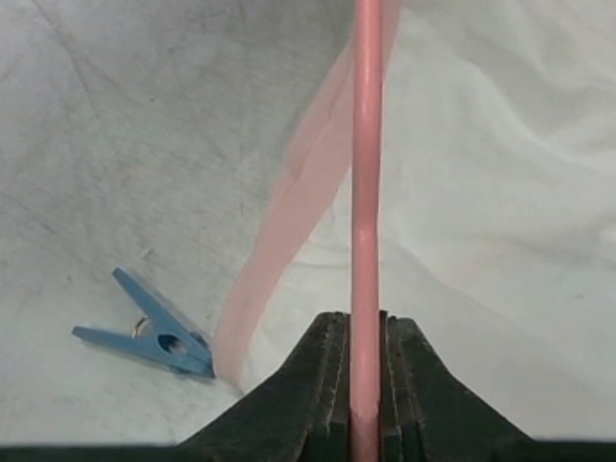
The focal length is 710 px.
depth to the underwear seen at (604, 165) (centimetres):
26.9
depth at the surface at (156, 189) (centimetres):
29.5
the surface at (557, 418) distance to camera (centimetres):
23.8
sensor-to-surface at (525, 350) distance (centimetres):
24.8
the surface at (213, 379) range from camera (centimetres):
26.2
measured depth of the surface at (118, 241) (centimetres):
28.9
